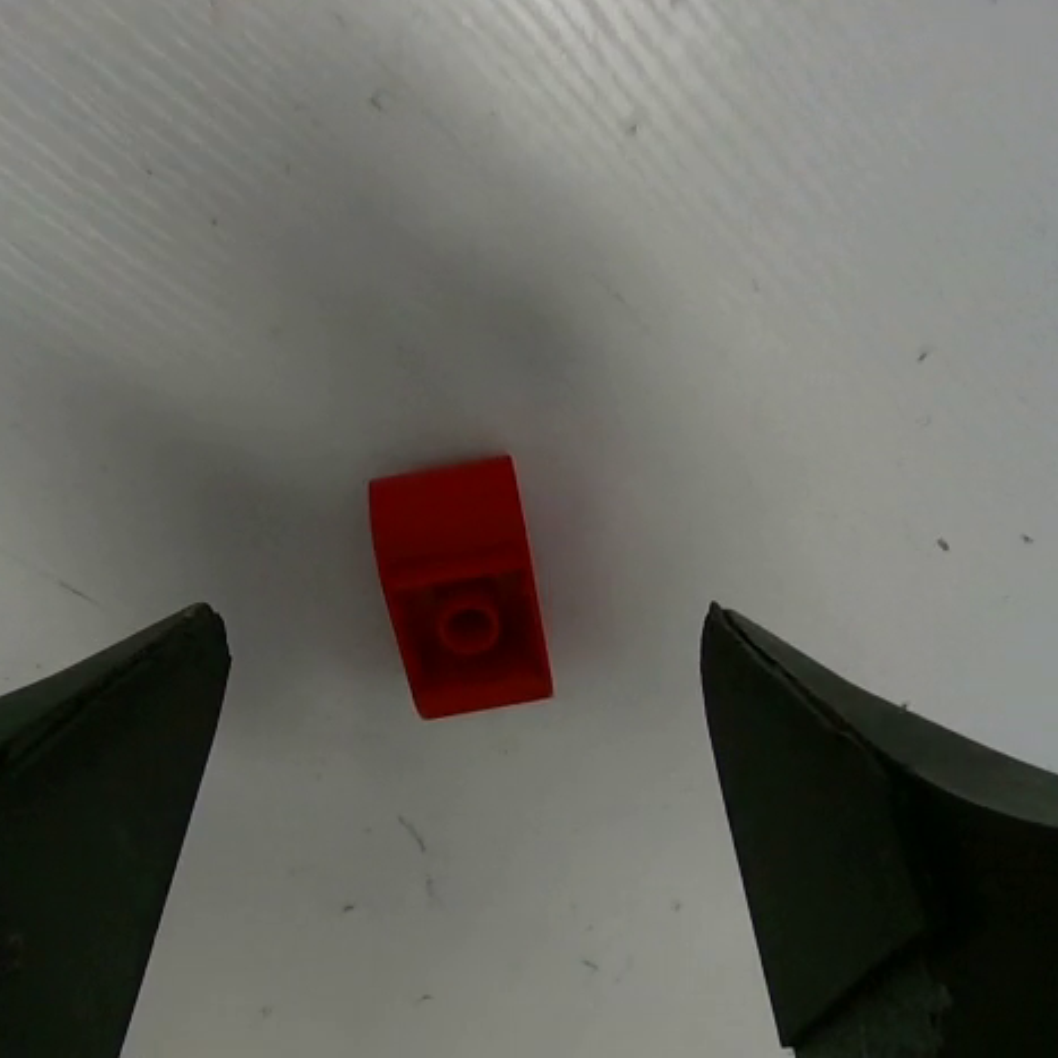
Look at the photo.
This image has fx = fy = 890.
1. Tell me how long the red lego near (449, 538) is, end to end.
A. 1 centimetre
B. 12 centimetres
C. 3 centimetres
D. 6 centimetres
D
2. Measure the width of the red lego near (449, 538) from the image.
A. 3 centimetres
B. 11 centimetres
C. 6 centimetres
A
3. Where along the depth axis is the red lego near (449, 538), counting from the camera?
A. 10 centimetres
B. 6 centimetres
C. 18 centimetres
D. 33 centimetres
C
